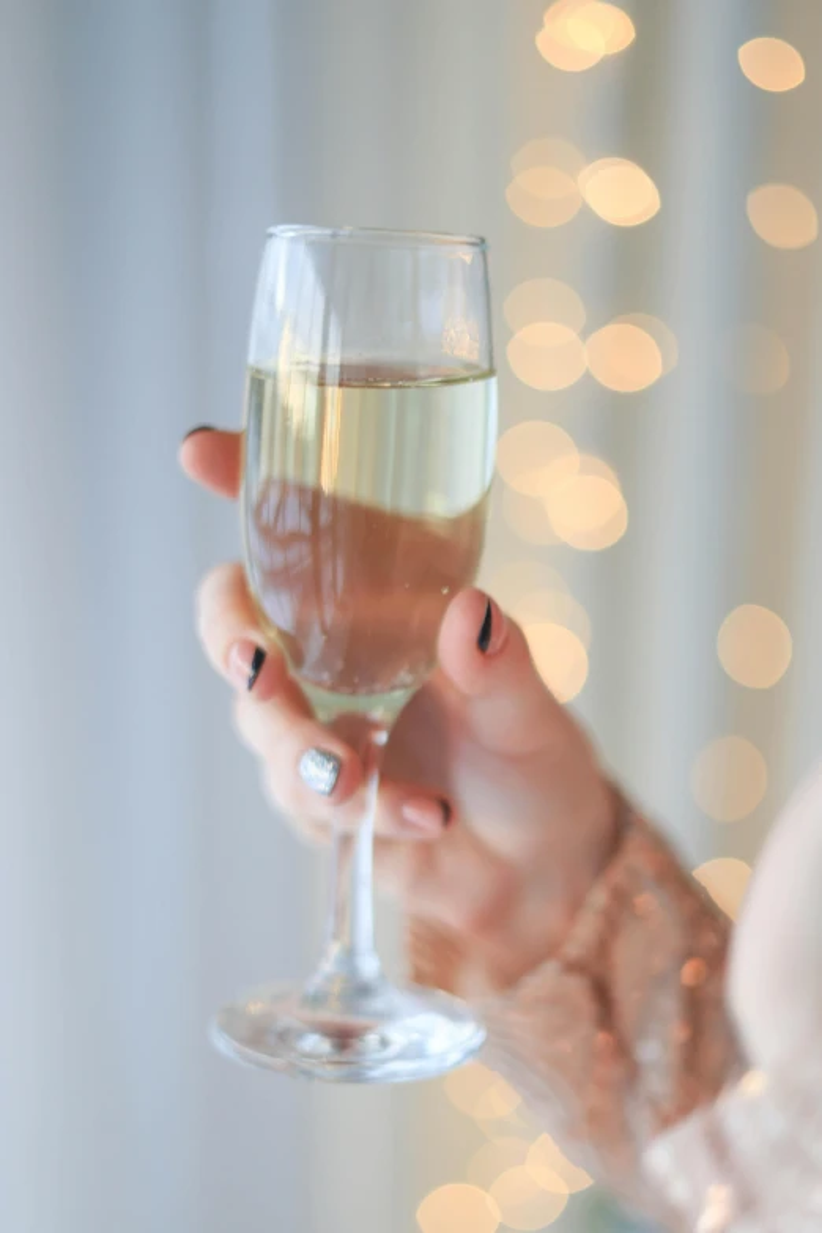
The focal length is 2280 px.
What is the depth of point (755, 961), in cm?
51.0
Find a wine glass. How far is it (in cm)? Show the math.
Pixel: (359, 573)
Edge pixels: (347, 1077), (372, 233)
Apparent size = √((372 - 347)² + (1077 - 233)²) = 844 px
Physical size ≈ 17.9 cm
Depth = focal length · physical size / apparent size = 2280 · 17.9 / 844 = 48.4 cm
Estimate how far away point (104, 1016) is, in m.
0.679
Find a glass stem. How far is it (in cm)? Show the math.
Pixel: (353, 887)
Edge pixels: (344, 1007), (369, 720)
Apparent size = √((369 - 344)² + (1007 - 720)²) = 288 px
Physical size ≈ 6.5 cm
Depth = focal length · physical size / apparent size = 2280 · 6.5 / 288 = 51.5 cm
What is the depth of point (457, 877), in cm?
58.9
